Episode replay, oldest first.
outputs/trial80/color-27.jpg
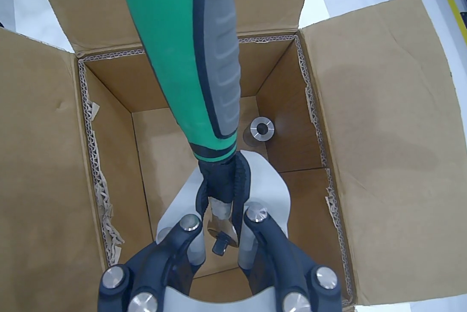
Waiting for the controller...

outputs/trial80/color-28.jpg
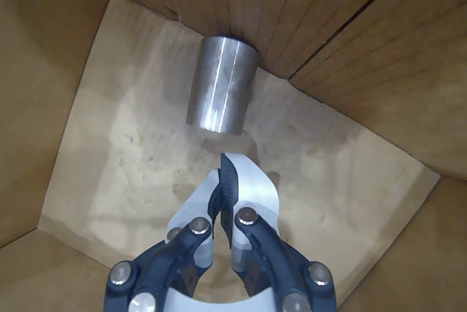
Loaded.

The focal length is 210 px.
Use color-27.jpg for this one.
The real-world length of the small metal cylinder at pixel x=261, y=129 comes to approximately 58 millimeters.
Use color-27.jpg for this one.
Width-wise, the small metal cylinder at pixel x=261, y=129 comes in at 36 millimeters.
